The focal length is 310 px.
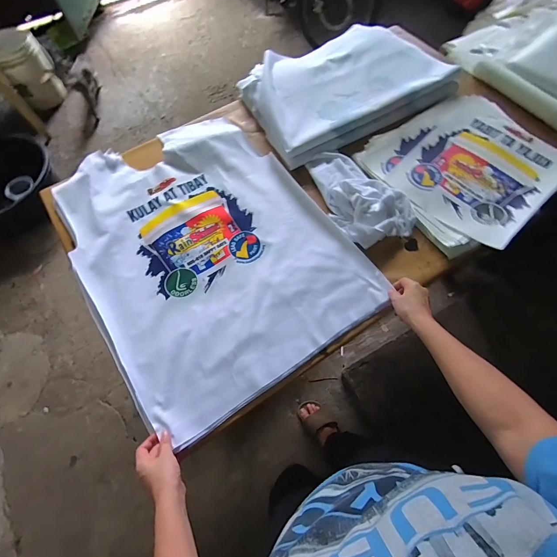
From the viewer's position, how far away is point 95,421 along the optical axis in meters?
1.345

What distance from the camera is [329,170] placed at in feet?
2.603

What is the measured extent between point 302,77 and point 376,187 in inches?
17.13

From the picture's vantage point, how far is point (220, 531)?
1.139 metres

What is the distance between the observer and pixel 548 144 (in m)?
0.781

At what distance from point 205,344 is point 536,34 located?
1270 millimetres

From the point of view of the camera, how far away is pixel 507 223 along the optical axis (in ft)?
2.206

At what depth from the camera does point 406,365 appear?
1085mm

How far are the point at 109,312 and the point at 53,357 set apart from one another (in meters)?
1.092

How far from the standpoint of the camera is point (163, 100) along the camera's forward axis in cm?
225.3

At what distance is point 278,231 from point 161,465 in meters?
0.508

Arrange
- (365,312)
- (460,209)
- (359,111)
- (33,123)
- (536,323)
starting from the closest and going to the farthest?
(365,312)
(460,209)
(359,111)
(536,323)
(33,123)

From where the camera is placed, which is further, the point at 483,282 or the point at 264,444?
the point at 483,282

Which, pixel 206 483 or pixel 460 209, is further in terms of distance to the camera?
pixel 206 483

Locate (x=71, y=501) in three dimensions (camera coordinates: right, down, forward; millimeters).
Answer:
(-793, 860, 1217)

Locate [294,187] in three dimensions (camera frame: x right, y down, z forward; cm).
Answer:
(4.1, -22.4, 77.2)

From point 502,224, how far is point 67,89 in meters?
2.788

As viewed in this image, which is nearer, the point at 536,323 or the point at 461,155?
the point at 461,155

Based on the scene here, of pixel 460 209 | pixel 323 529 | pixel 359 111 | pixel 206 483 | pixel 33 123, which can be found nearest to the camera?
pixel 323 529

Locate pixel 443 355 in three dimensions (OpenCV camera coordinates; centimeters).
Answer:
(24.7, 11.6, 46.0)

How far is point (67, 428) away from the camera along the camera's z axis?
131.4 centimetres

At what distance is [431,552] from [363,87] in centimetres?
99.5

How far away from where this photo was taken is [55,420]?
1330mm
